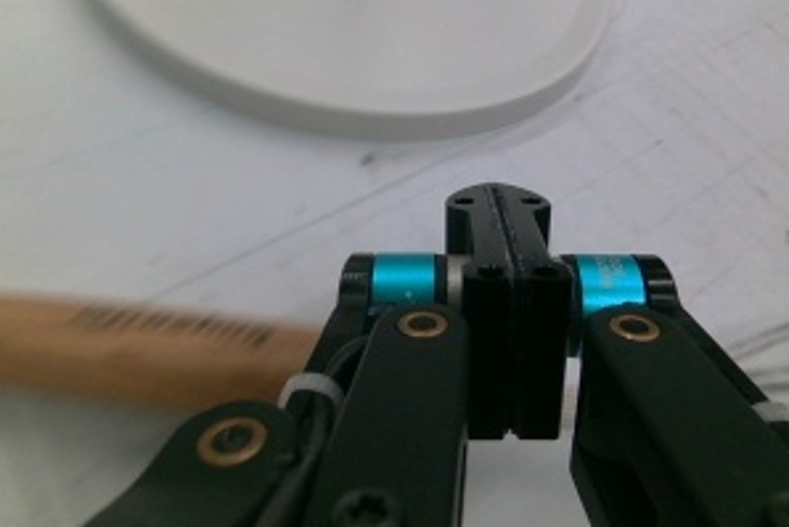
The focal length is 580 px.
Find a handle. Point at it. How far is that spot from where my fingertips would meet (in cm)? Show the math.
Where the fingertips would meet: pixel (486, 247), depth ≈ 11.4 cm
Handle: pixel (72, 342), depth ≈ 11.7 cm
Forward = object depth - fingertip depth = 11.7 - 11.4 = 0.3 cm
Right of the fingertips ≈ -8.4 cm
Down from the fingertips ≈ 2.0 cm
Distance = √(forward² + right² + down²) = √(0.3² + (-8.4)² + 2.0²) = 8.6 cm
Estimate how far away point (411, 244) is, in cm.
16.4
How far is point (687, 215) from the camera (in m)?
0.19
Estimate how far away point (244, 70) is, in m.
0.17
